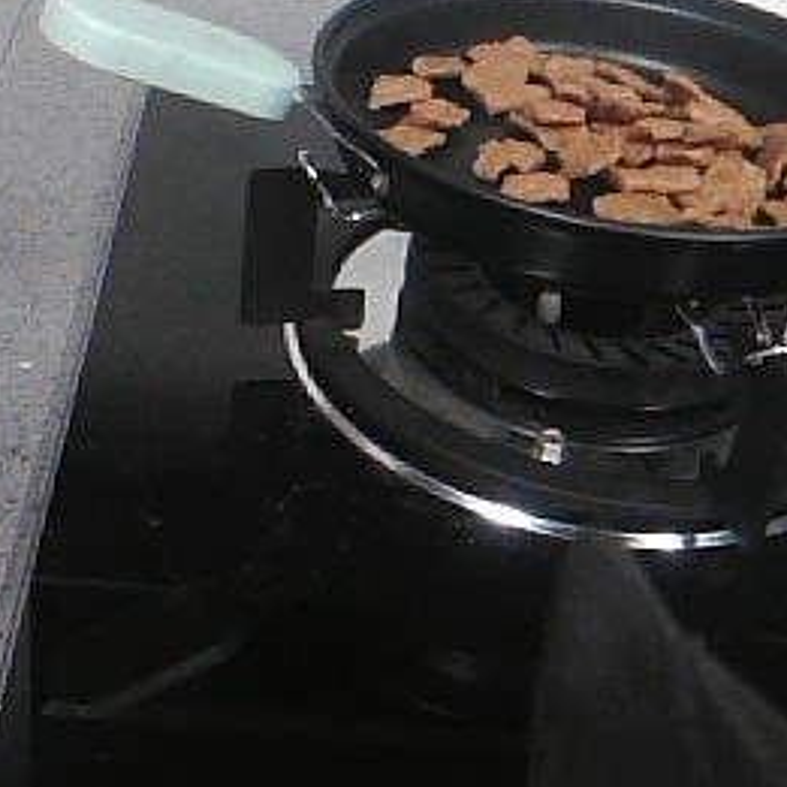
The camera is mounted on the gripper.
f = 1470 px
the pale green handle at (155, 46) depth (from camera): 33.5 cm
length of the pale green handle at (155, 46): 6.3 cm
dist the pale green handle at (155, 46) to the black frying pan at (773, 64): 21.2 cm
